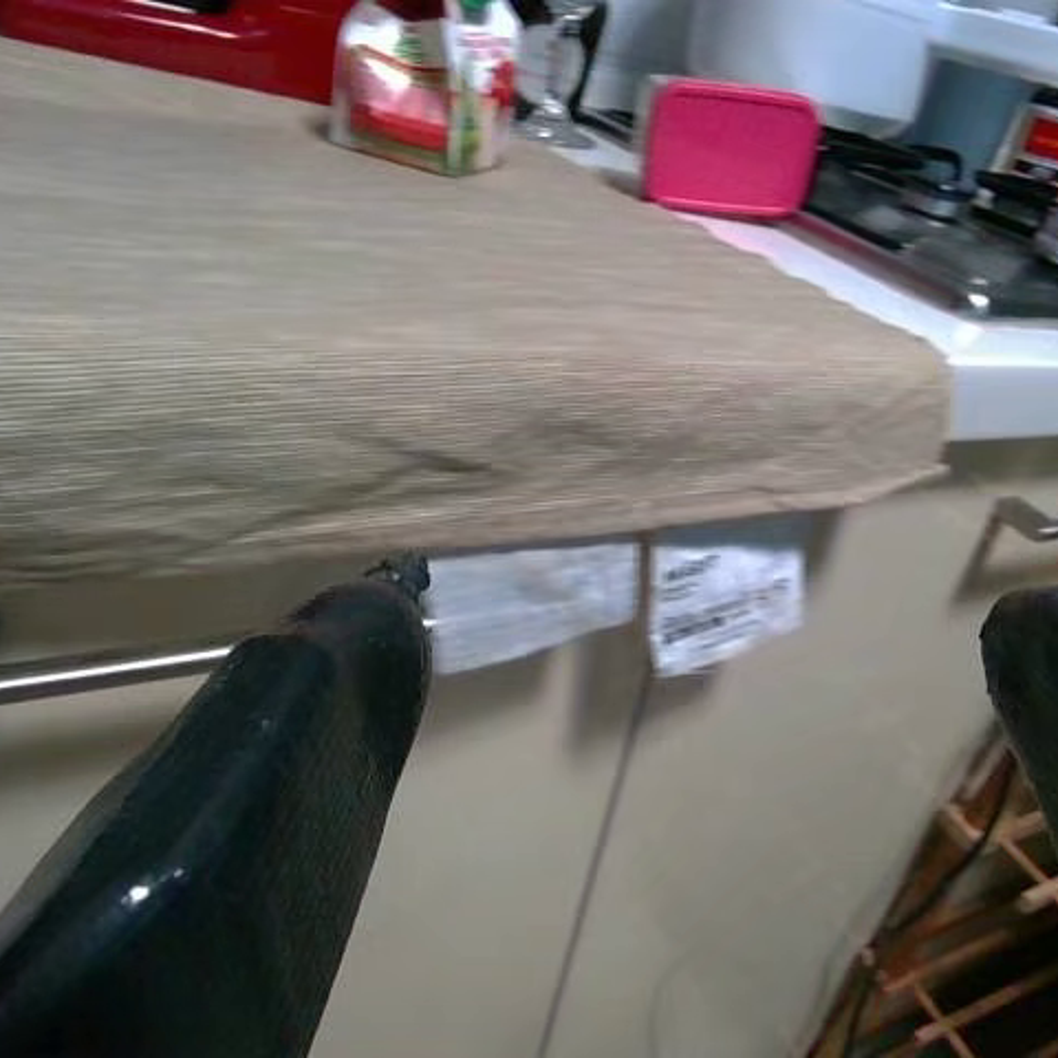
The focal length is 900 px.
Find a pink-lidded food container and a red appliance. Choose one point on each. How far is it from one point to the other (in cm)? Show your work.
Pink-lidded food container: at (728, 148), depth ~ 48.9 cm
Red appliance: at (267, 45), depth ~ 47.1 cm
Offset across the image ~ 25.0 cm
Depth offset = 48.9 - 47.1 = 1.8 cm
Distance = sqrt(offset across the image**2 + depth offset**2) = sqrt(25.0**2 + 1.8**2) = 25.1 cm
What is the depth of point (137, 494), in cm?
21.3
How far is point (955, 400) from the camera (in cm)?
36.4
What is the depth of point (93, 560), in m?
0.218
